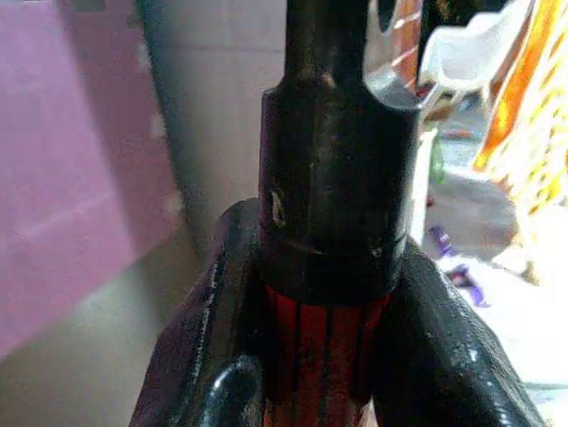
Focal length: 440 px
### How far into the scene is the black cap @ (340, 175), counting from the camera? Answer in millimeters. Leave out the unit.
56

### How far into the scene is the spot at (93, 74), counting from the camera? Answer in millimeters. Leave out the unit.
581

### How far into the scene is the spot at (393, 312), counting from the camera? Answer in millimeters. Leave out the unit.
67

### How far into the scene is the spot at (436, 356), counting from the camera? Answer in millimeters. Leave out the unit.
58

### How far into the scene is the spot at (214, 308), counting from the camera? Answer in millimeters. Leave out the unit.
63

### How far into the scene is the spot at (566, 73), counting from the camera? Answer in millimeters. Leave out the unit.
1157

